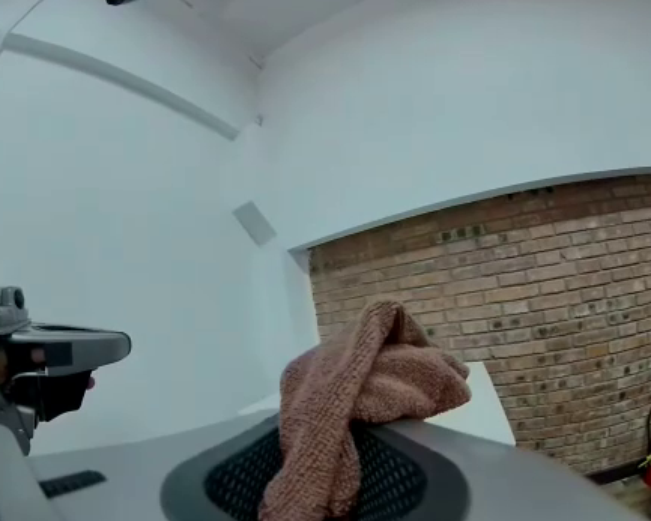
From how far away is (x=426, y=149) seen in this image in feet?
3.216

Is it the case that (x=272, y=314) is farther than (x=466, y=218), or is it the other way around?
(x=272, y=314)

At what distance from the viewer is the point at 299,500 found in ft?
0.166

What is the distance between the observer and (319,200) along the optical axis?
1219mm

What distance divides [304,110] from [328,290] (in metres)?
1.156

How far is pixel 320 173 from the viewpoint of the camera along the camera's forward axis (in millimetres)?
1239

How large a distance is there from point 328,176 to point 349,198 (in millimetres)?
190

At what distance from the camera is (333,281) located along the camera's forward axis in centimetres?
129.1

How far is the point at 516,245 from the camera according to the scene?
869mm

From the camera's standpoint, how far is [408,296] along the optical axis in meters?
1.072

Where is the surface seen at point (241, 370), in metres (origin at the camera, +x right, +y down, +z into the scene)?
(-0.405, 0.515, 0.960)

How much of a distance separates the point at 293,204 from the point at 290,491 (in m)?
1.318

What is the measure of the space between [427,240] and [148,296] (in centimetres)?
123.1

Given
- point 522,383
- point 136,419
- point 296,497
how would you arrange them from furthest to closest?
point 522,383, point 136,419, point 296,497

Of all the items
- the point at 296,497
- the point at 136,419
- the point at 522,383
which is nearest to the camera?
the point at 296,497

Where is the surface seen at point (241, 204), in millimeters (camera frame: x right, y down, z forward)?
(-451, -310, 1199)

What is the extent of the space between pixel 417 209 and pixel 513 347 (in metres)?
0.753

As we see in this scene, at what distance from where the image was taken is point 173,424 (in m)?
0.604

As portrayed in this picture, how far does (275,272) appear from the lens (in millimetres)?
1210

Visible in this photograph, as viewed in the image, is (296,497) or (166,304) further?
(166,304)

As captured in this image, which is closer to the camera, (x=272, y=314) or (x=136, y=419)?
(x=136, y=419)

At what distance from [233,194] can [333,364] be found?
1.344 meters

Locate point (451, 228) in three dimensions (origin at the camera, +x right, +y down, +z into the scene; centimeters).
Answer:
(59.7, -16.3, 102.4)
